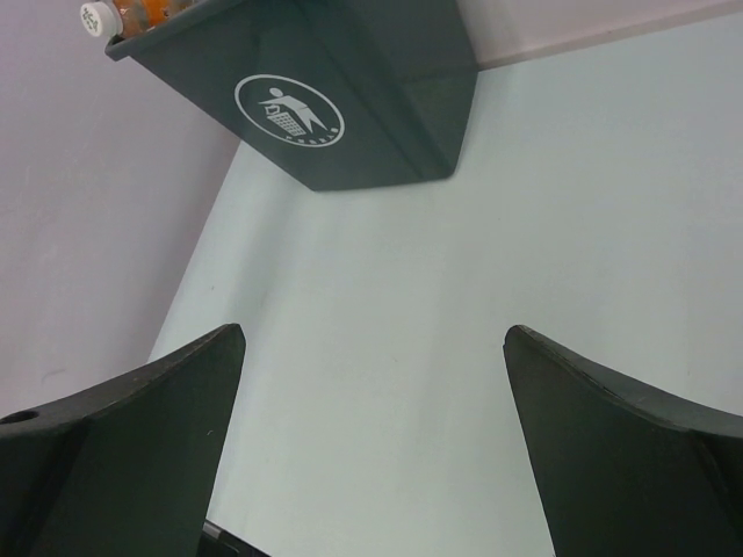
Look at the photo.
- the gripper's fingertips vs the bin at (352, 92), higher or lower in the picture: Lower.
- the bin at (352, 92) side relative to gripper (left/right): Left.
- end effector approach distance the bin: 0.372 meters.
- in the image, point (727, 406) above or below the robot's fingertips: Below.
